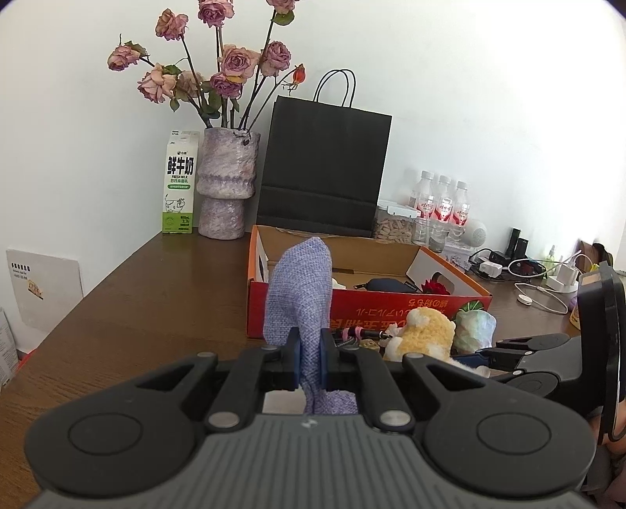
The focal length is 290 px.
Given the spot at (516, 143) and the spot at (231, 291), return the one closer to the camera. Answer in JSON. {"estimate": "spot at (231, 291)"}
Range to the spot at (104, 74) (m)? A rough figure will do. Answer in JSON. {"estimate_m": 0.53}
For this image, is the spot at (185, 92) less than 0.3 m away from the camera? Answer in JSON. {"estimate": false}
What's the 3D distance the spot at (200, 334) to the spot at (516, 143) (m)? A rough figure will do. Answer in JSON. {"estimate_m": 1.01}
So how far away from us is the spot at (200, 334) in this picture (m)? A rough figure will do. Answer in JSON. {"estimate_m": 0.31}
